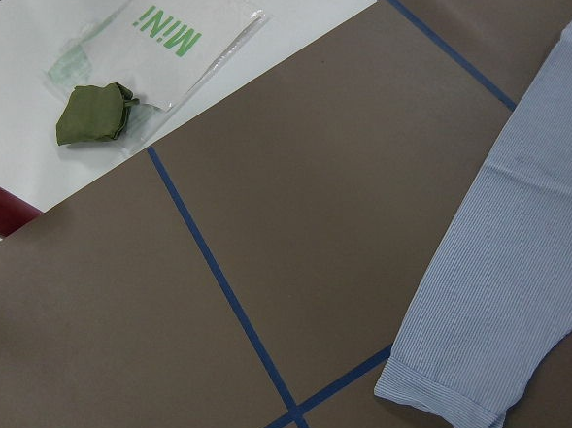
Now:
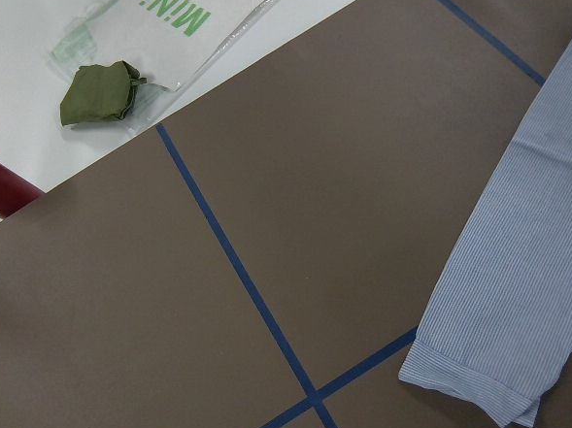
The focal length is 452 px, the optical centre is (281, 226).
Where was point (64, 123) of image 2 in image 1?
[60, 143]
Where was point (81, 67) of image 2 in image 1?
[76, 87]
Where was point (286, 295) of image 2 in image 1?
[270, 313]
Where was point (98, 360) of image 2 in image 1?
[92, 376]
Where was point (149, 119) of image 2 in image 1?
[142, 139]
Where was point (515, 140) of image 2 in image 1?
[486, 164]
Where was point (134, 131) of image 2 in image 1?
[128, 151]
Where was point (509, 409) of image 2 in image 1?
[476, 423]
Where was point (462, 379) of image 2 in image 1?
[433, 395]
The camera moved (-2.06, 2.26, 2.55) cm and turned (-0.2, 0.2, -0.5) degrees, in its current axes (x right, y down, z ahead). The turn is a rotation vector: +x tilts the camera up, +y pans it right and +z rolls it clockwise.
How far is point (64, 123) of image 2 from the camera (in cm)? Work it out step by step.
Match in image 1: (60, 143)
Lens distortion: small
Corrected for the turn = (60, 143) rotated by (0.2, -0.2, 0.5) degrees = (59, 139)
Parallax in y = 139 − 123 = 16 px
Pixels from centre = 139 − 226 = -87 px
Depth = (focal length × move down − pixels from centre × move ahead) ÷ parallax = (452 × 2.26 − (-87) × 2.55) ÷ 16 = (1021.52 − (-221.85)) ÷ 16 = 1243.37 ÷ 16 = 77.7 cm
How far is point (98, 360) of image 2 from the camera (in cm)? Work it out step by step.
Match in image 1: (92, 376)
Lens distortion: small
Corrected for the turn = (92, 376) rotated by (0.2, -0.2, 0.5) degrees = (89, 373)
Parallax in y = 373 − 360 = 13 px
Pixels from centre = 373 − 226 = 147 px
Depth = (focal length × move down − pixels from centre × move ahead) ÷ parallax = (452 × 2.26 − 147 × 2.55) ÷ 13 = (1021.52 − 374.85) ÷ 13 = 646.67 ÷ 13 = 49.7 cm
